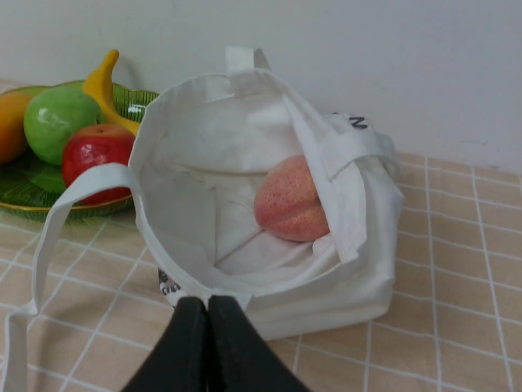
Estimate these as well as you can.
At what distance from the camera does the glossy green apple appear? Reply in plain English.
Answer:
The glossy green apple lies at roughly 48.0 cm from the camera.
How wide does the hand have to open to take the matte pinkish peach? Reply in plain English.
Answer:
The width across the matte pinkish peach works out to 5.6 cm.
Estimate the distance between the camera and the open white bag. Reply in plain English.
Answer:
The camera is separated from the open white bag by 32.3 cm.
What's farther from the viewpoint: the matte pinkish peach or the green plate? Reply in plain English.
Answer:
As for the matte pinkish peach and the green plate, the farther away is the green plate.
